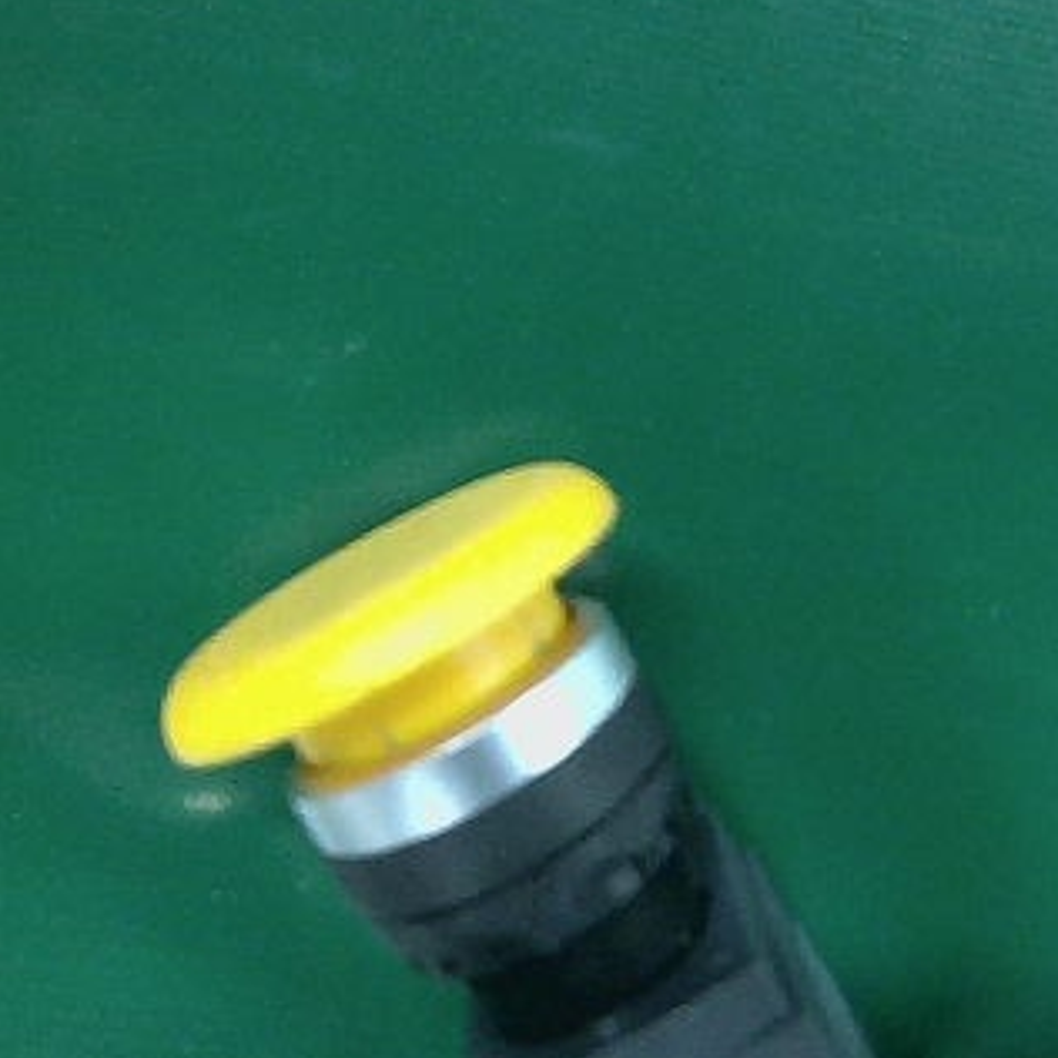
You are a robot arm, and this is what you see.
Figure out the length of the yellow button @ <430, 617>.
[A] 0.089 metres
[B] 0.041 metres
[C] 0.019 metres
B
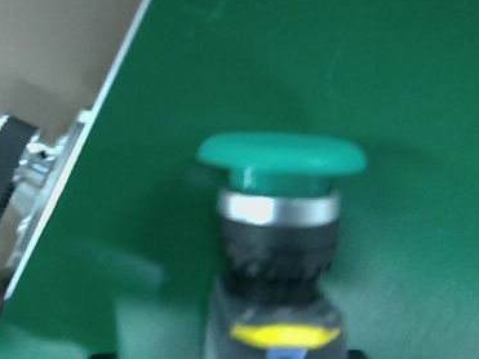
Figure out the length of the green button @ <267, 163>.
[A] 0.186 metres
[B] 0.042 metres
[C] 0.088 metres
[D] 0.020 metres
B
